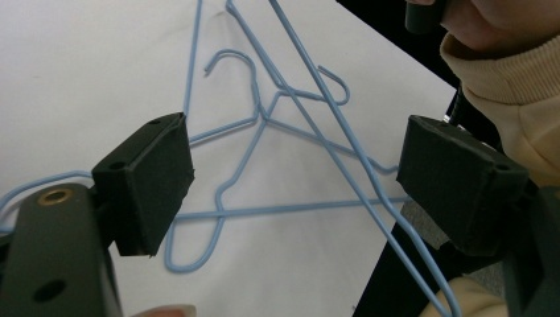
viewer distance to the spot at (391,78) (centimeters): 43
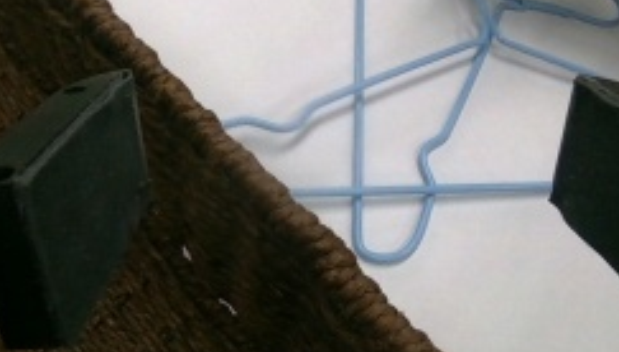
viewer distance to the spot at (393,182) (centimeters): 29
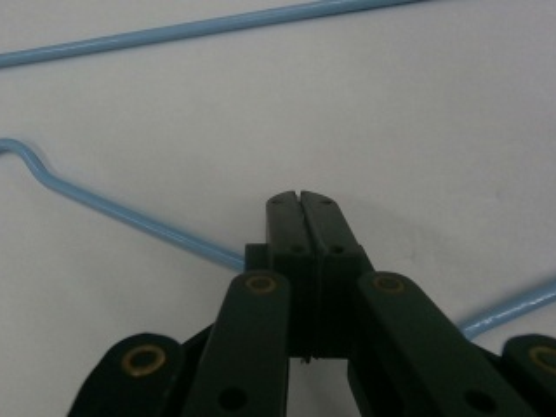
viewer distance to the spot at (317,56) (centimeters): 12
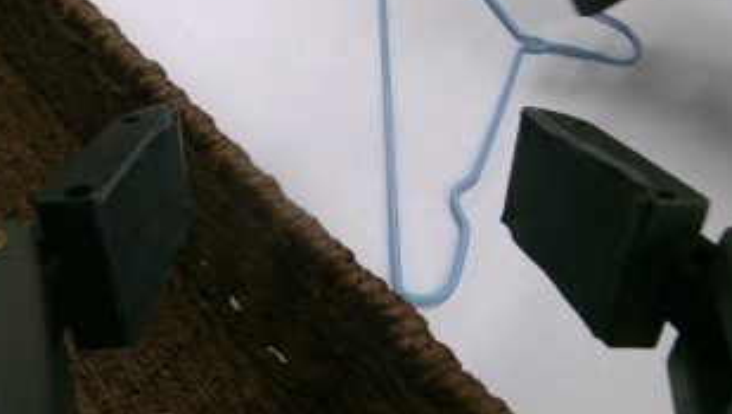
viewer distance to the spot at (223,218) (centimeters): 16
